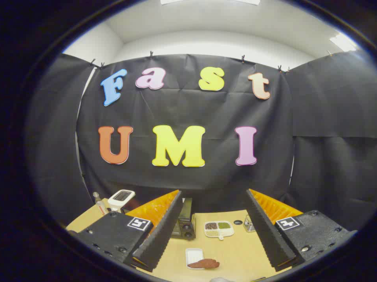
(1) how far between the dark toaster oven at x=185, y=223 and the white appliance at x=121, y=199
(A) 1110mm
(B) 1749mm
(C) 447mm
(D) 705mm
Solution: C
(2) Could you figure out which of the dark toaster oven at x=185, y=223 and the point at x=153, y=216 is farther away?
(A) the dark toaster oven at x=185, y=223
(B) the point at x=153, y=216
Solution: A
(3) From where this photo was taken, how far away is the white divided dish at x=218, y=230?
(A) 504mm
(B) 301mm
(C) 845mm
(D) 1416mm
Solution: A
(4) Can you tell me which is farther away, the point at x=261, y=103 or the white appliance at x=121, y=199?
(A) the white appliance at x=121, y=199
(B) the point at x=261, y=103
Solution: B
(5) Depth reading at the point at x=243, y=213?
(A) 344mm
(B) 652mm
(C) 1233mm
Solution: B
